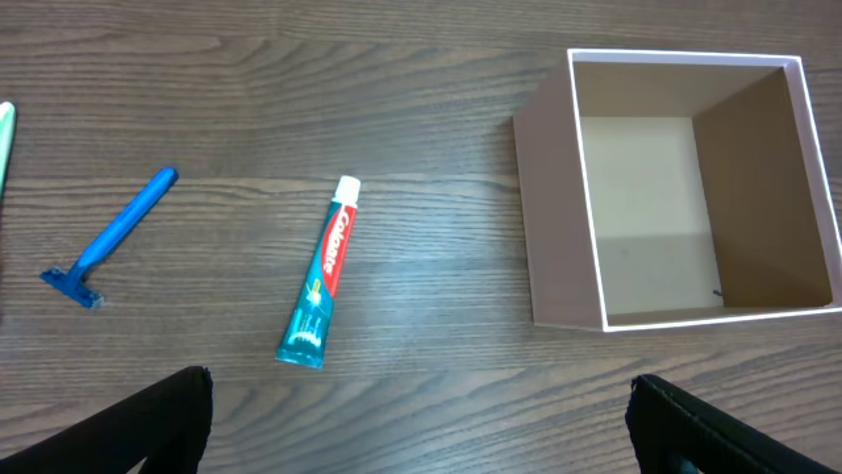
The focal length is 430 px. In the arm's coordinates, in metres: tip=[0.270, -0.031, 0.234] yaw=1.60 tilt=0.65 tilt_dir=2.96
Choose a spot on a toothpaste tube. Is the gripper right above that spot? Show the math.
Toothpaste tube: pixel (305, 337)
Spot straight below the gripper: (369, 336)
Gap right in the picture ≈ -0.047 m
Gap up in the picture ≈ -0.001 m
Picture right, in the arm's axes = (cos(yaw), sin(yaw)) = (cos(1.60), sin(1.60)) = (-0.029, 1.000)
Picture up, in the arm's axes = (-sin(yaw), cos(yaw)) = (-1.000, -0.029)
Move = gap right * picture right + gap up * picture up = -0.047 * (-0.029, 1.000) + (-0.001) * (-1.000, -0.029) = (0.002, -0.047) m
Goal = tip + move = (0.270, -0.031) + (0.002, -0.047) = (0.272, -0.078) m
Distance to move = sqrt(0.002^2 + (-0.047)^2) = 0.047 m
Lined up (within 0.02 m)? 0.047 >= 0.02, so no
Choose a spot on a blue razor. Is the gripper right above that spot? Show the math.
Blue razor: pixel (69, 282)
Spot straight below the gripper: (369, 336)
Gap right in the picture ≈ -0.210 m
Gap up in the picture ≈ 0.035 m
Picture right, in the arm's axes = (cos(yaw), sin(yaw)) = (cos(1.60), sin(1.60)) = (-0.029, 1.000)
Picture up, in the arm's axes = (-sin(yaw), cos(yaw)) = (-1.000, -0.029)
Move = gap right * picture right + gap up * picture up = -0.210 * (-0.029, 1.000) + 0.035 * (-1.000, -0.029) = (-0.029, -0.211) m
Goal = tip + move = (0.270, -0.031) + (-0.029, -0.211) = (0.241, -0.242) m
Distance to move = sqrt((-0.029)^2 + (-0.211)^2) = 0.213 m
Lined up (within 0.02 m)? 0.213 >= 0.02, so no
